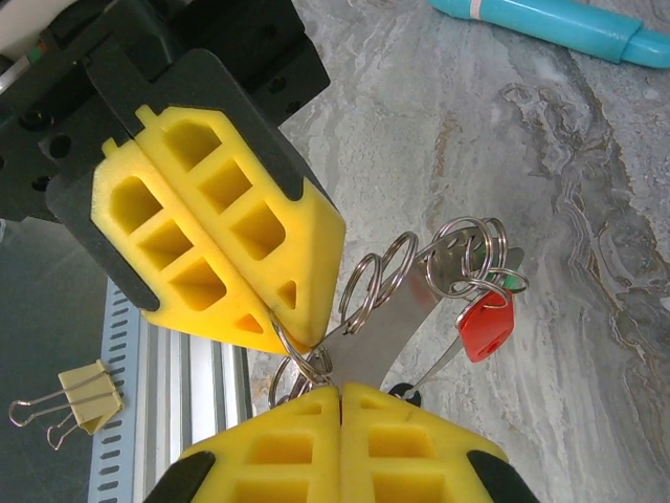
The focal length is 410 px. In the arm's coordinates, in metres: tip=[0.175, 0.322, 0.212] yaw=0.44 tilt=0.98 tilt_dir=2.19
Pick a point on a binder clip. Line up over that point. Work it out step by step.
Binder clip: pixel (89, 390)
Spot straight below the gripper: (418, 452)
Gap right in the image ≈ -0.255 m
Gap up in the image ≈ 0.049 m
Image right, in the arm's axes = (cos(yaw), sin(yaw)) = (cos(0.44), sin(0.44)) = (0.905, 0.426)
Image up, in the arm's axes = (-sin(yaw), cos(yaw)) = (-0.426, 0.905)
Move = gap right × image right + gap up × image up = -0.255 × (0.905, 0.426) + 0.049 × (-0.426, 0.905) = (-0.252, -0.064) m
New position = tip + move = (0.175, 0.322) + (-0.252, -0.064) = (-0.077, 0.258) m
Distance to move = √((-0.252)² + (-0.064)²) = 0.260 m
Lined up before moving (within 0.02 m)? 0.260 ≥ 0.02, so no
